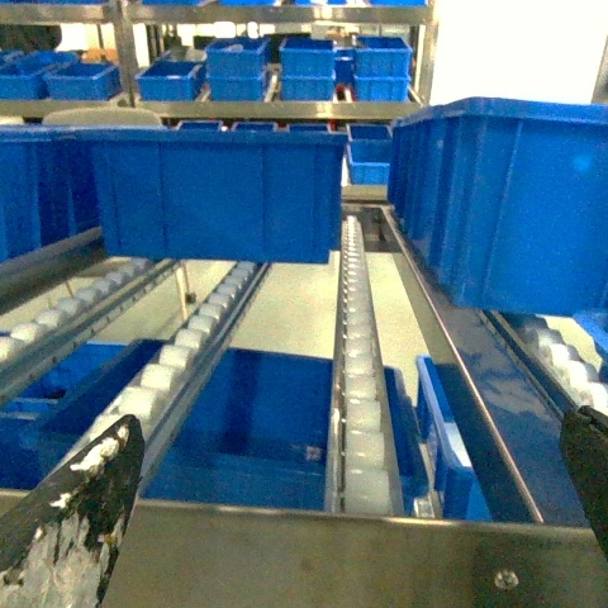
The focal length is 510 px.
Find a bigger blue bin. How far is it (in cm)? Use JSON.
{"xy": [542, 204], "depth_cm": 40.6}
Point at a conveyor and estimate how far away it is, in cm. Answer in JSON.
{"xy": [355, 369], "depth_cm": 42.4}
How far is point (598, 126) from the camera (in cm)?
38.5
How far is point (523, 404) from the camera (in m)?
0.320
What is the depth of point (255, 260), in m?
0.698
